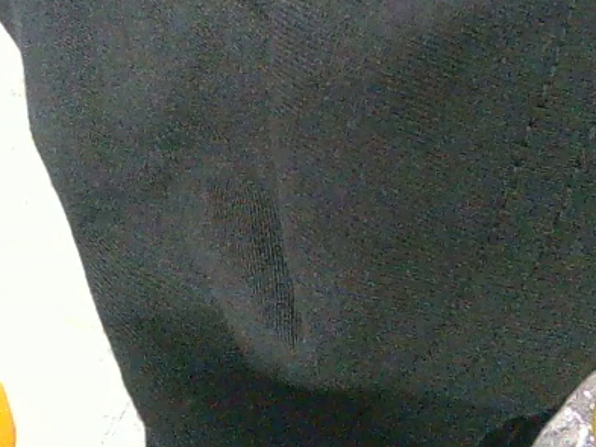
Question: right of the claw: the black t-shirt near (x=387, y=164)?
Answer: yes

